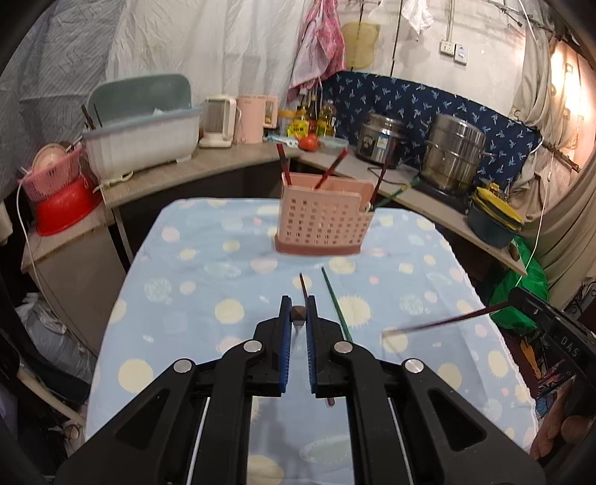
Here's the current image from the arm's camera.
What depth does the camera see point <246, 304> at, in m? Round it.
0.35 m
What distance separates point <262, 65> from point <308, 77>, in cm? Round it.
36 cm
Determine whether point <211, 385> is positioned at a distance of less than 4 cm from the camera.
No
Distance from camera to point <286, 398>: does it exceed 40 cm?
No
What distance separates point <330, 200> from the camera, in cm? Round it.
39 cm
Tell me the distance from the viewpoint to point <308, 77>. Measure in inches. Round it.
47 in
